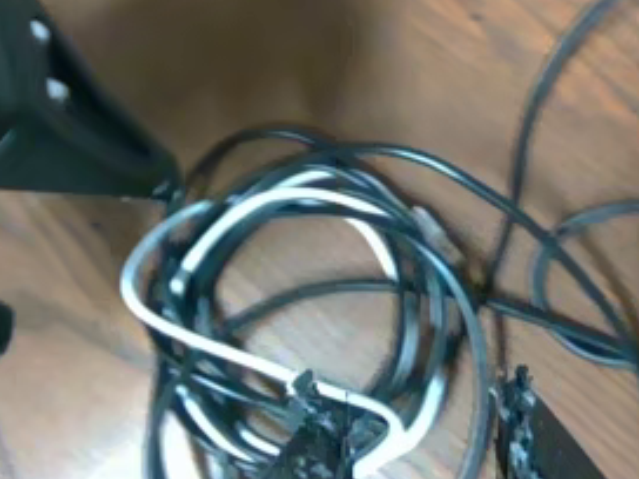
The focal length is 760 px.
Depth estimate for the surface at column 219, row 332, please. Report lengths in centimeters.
Approx. 29.9 cm

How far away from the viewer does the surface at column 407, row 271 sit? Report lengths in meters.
Approx. 0.285 m

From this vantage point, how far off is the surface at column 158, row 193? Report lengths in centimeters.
Approx. 22.6 cm

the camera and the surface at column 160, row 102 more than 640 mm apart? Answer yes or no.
No

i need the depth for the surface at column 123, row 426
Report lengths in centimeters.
Approx. 30.0 cm

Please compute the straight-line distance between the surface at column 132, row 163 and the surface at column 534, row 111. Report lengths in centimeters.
Approx. 16.3 cm

